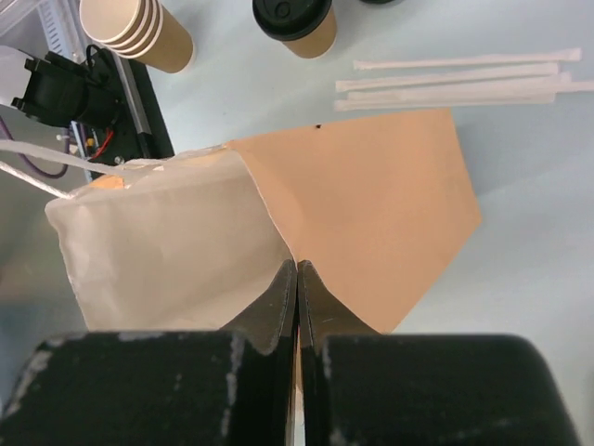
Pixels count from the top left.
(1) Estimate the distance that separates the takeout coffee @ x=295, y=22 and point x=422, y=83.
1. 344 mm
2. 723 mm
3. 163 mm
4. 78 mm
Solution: 3. 163 mm
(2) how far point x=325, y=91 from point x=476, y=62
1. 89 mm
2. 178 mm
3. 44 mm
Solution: 2. 178 mm
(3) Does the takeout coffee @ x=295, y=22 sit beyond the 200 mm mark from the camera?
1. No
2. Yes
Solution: 2. Yes
